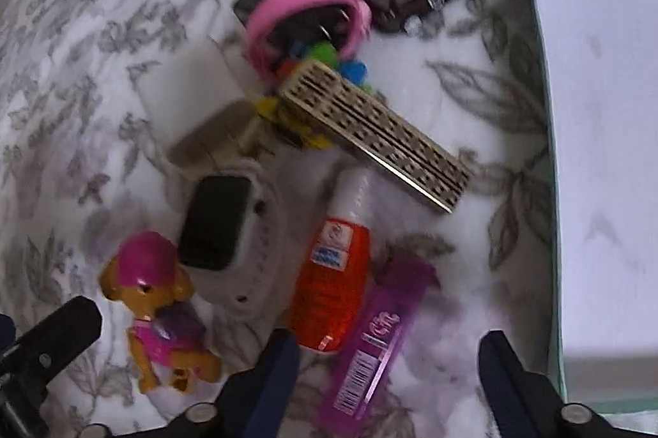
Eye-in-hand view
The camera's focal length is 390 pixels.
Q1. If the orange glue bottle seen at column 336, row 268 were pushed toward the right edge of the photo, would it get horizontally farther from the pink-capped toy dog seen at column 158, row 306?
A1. Yes

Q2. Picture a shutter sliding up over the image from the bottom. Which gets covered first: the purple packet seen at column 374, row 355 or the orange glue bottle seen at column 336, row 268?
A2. The purple packet

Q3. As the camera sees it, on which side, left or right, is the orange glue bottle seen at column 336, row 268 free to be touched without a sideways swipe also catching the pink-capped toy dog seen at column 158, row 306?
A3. Right

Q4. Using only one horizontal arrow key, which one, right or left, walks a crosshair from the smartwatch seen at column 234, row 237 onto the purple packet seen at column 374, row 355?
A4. Right

